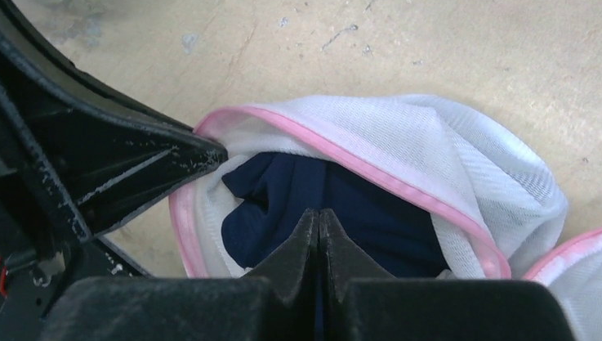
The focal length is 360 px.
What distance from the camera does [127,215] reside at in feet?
0.58

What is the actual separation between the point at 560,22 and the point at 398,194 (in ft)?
0.56

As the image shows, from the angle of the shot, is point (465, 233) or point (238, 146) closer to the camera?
point (465, 233)

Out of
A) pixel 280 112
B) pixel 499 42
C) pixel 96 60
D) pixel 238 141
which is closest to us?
pixel 280 112

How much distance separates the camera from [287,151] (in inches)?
6.99

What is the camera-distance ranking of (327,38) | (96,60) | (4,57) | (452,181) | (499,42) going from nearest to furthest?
(4,57), (452,181), (499,42), (327,38), (96,60)

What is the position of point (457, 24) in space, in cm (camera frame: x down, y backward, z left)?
(-9.6, -23.0, -10.4)

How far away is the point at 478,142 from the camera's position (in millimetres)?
177

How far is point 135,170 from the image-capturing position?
17.1cm

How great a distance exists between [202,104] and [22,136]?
0.17m

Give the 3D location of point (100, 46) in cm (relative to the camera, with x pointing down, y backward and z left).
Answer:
(-11.4, -33.7, 18.4)

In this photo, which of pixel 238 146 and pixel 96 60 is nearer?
pixel 238 146

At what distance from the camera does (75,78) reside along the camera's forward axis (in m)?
0.16

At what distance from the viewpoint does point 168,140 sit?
0.18 metres

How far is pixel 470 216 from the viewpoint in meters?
0.14

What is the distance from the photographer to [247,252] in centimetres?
18.7

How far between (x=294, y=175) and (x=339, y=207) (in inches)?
1.14

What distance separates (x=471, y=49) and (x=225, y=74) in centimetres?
18.2

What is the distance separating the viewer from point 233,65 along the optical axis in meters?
0.29

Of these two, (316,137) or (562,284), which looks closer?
(316,137)

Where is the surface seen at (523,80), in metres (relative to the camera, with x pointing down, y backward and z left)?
(-0.056, -0.213, -0.138)

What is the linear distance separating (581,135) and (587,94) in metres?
0.03

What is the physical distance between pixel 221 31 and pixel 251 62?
0.04 meters
